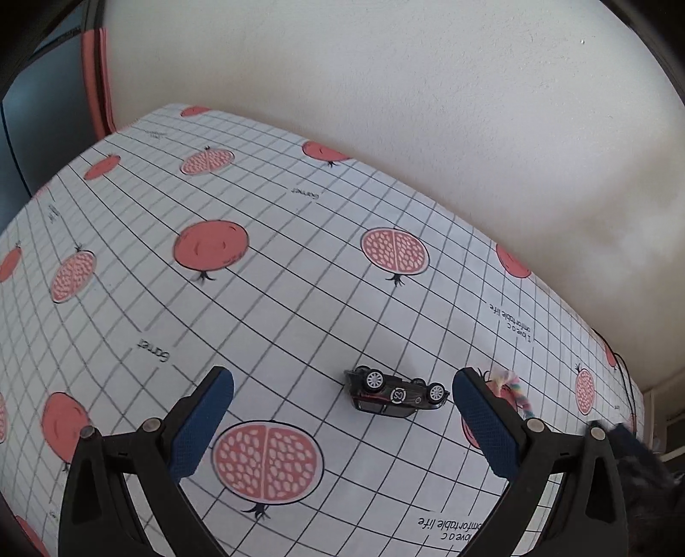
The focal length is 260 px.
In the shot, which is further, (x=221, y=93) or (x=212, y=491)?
(x=221, y=93)

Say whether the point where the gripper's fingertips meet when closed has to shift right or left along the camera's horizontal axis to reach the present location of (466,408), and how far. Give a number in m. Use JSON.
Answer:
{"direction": "right", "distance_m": 0.050}

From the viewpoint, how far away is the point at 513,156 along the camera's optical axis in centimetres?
27.0

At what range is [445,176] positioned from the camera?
34.7cm

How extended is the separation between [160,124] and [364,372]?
51.2 cm

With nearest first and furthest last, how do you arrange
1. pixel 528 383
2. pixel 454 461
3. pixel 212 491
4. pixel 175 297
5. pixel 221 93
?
pixel 212 491, pixel 454 461, pixel 175 297, pixel 528 383, pixel 221 93

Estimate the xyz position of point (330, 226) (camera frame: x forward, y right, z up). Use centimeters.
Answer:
(25.2, -1.0, 6.7)

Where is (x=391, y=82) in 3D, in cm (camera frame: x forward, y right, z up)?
(28.0, 7.2, 30.2)

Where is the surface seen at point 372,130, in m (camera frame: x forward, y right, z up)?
(0.349, 0.048, 0.253)

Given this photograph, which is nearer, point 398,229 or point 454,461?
point 454,461

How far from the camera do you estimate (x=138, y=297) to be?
0.171 m

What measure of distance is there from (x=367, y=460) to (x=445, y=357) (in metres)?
0.106

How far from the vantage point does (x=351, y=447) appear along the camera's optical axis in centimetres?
15.6

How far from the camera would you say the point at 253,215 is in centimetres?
23.9

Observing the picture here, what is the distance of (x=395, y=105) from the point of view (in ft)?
1.001

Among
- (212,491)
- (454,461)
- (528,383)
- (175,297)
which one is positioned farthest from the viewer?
(528,383)

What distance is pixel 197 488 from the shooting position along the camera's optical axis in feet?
0.383

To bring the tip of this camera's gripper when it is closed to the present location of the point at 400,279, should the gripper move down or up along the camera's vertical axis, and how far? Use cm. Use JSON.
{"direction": "up", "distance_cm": 4.8}

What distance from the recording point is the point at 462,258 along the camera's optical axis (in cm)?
27.2

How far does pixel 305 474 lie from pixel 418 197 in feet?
1.035

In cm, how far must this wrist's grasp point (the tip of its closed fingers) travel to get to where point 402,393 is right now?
5.1

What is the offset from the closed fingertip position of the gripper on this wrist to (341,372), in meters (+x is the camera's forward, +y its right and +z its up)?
(0.052, 0.000, -0.021)

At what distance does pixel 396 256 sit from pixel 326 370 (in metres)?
0.131

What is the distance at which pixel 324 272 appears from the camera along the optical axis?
22.2 centimetres

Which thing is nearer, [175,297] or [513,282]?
[175,297]

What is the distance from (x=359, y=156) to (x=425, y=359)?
13.37 inches

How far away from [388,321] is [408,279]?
51mm
